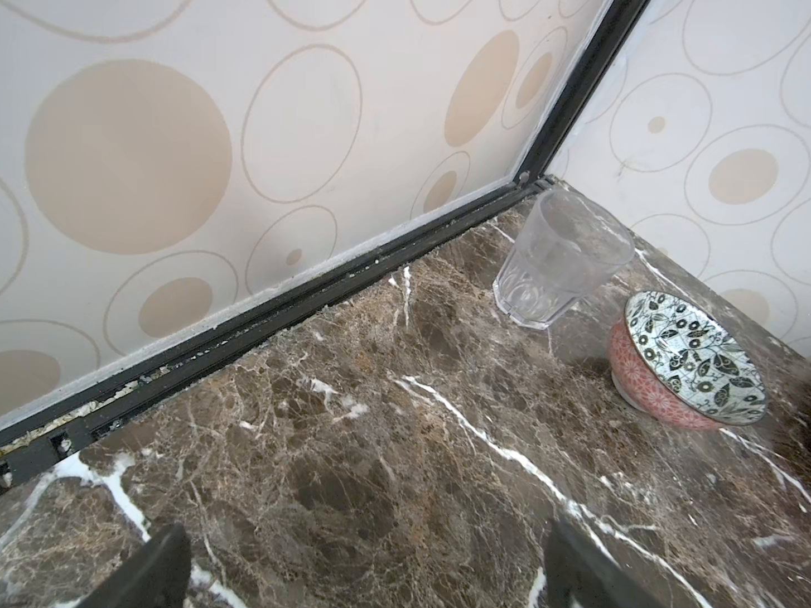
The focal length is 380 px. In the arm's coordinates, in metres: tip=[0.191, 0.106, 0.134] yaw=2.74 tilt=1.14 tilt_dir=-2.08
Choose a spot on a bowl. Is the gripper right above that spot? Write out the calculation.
Bowl: at (683, 370)
Where the gripper would land: (303, 597)
Gap right in the picture ≈ 0.323 m
Gap up in the picture ≈ 0.164 m
Picture right, in the arm's axes = (cos(yaw), sin(yaw)) = (cos(2.74), sin(2.74)) = (-0.920, 0.391)
Picture up, in the arm's axes = (-sin(yaw), cos(yaw)) = (-0.391, -0.920)
Move = gap right * picture right + gap up * picture up = 0.323 * (-0.920, 0.391) + 0.164 * (-0.391, -0.920) = (-0.361, -0.025) m
Target = tip + move = (0.191, 0.106) + (-0.361, -0.025) = (-0.170, 0.081) m
Length of the move = sqrt((-0.361)^2 + (-0.025)^2) = 0.362 m
Lined up (within 0.02 m)? 0.362 >= 0.02, so no
